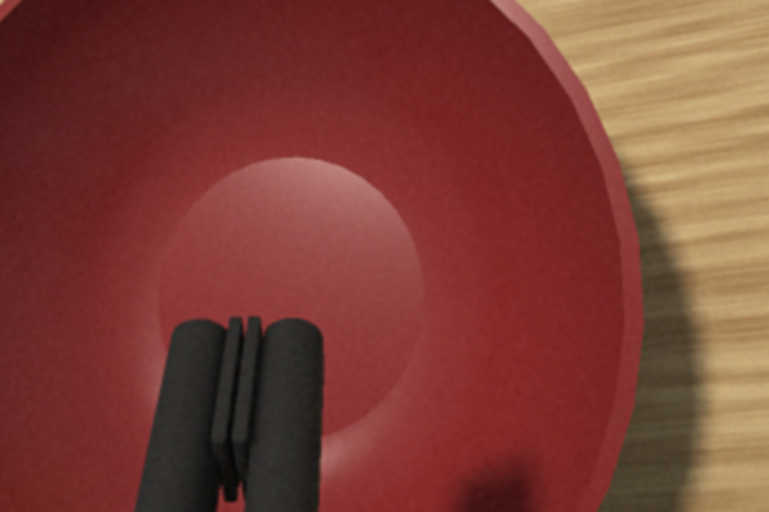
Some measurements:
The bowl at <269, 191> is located 10.2 cm from the end effector's fingertips.
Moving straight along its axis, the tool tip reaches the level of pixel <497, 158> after 7.1 cm.
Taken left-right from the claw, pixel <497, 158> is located 4.2 cm to the right.
